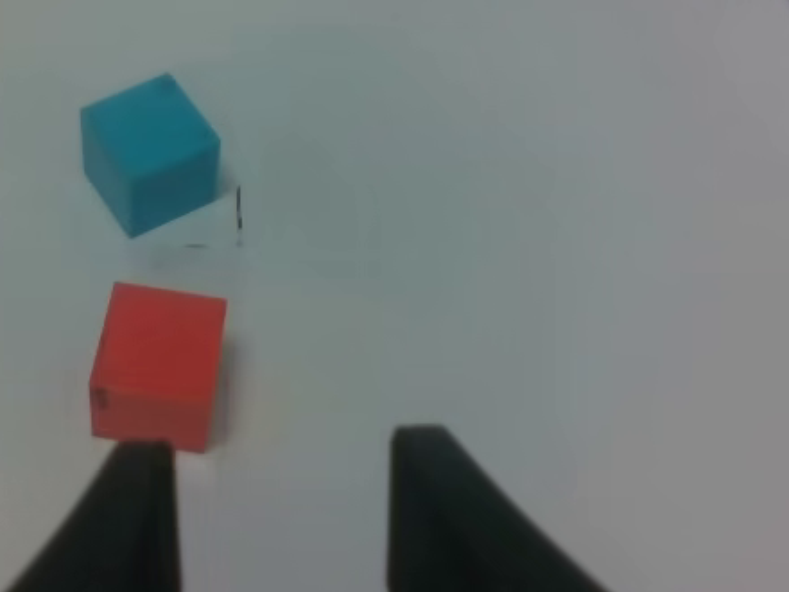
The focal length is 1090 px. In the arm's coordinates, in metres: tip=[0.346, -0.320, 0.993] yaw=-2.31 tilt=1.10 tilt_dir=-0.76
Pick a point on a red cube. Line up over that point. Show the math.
Red cube: at (158, 363)
Going straight down, the gripper lands: below the image
Error right in the image ≈ -0.013 m
Error up in the image ≈ 0.141 m
Image right, in the arm's axes = (cos(yaw), sin(yaw)) = (cos(-2.31), sin(-2.31)) = (-0.674, -0.739)
Image up, in the arm's axes = (-sin(yaw), cos(yaw)) = (0.739, -0.674)
Move = error right × image right + error up × image up = -0.013 × (-0.674, -0.739) + 0.141 × (0.739, -0.674) = (0.113, -0.085) m
New position = tip + move = (0.346, -0.320) + (0.113, -0.085) = (0.459, -0.405) m
Distance to move = √(0.113² + (-0.085)²) = 0.141 m
Lined up before moving (within 0.02 m)? 0.141 ≥ 0.02, so no
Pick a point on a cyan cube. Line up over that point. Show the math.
Cyan cube: at (147, 153)
Going straight down, the gripper lands: below the image
Error right in the image ≈ -0.019 m
Error up in the image ≈ 0.230 m
Image right, in the arm's axes = (cos(yaw), sin(yaw)) = (cos(-2.31), sin(-2.31)) = (-0.674, -0.739)
Image up, in the arm's axes = (-sin(yaw), cos(yaw)) = (0.739, -0.674)
Move = error right × image right + error up × image up = -0.019 × (-0.674, -0.739) + 0.230 × (0.739, -0.674) = (0.183, -0.141) m
New position = tip + move = (0.346, -0.320) + (0.183, -0.141) = (0.529, -0.461) m
Distance to move = √(0.183² + (-0.141)²) = 0.231 m
Lined up before moving (within 0.02 m)? 0.231 ≥ 0.02, so no
